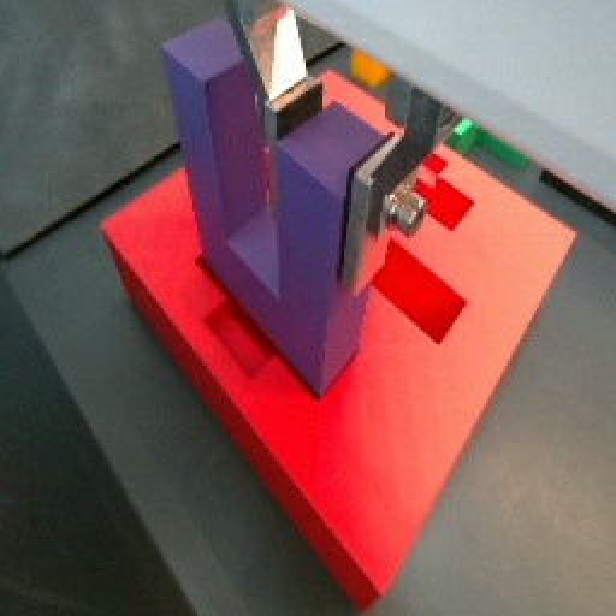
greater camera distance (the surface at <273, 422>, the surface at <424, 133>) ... the surface at <273, 422>
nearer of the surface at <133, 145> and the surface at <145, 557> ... the surface at <145, 557>
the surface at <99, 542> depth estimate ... 16.7 centimetres
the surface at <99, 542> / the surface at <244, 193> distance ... 13.9 centimetres
